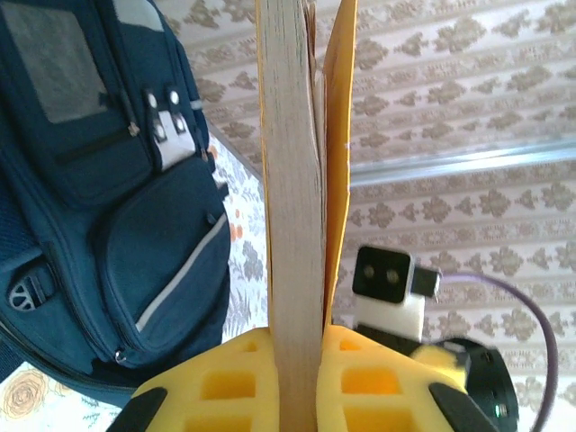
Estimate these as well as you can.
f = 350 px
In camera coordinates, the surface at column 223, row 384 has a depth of 7 cm.
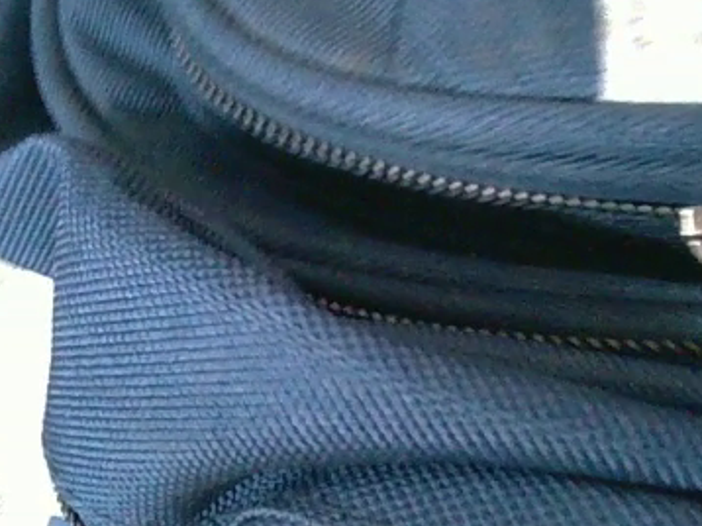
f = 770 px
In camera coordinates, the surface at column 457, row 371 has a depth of 6 cm.
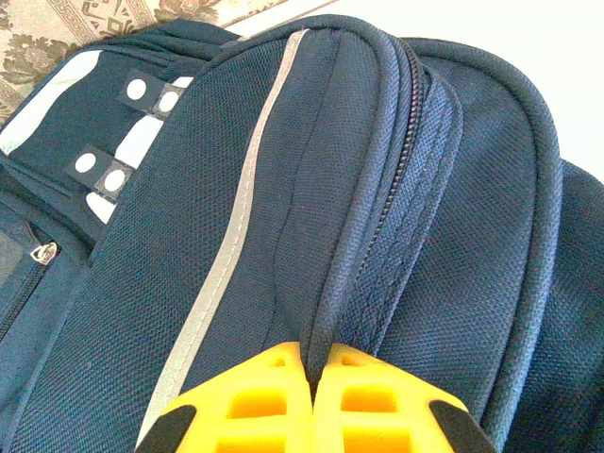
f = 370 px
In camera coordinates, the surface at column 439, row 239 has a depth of 10 cm.
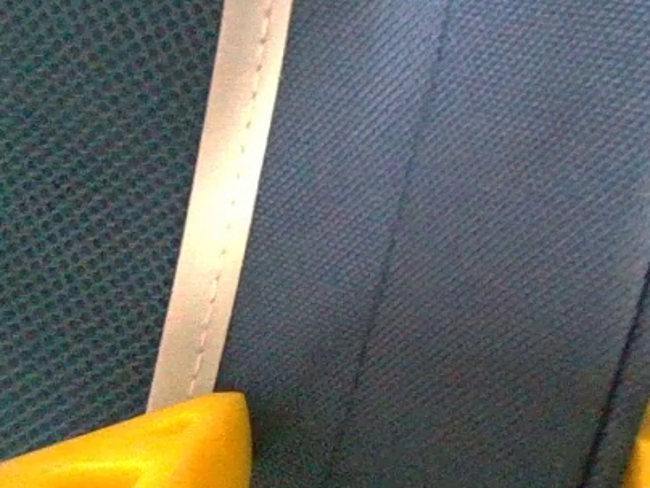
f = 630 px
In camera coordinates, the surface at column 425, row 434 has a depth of 8 cm.
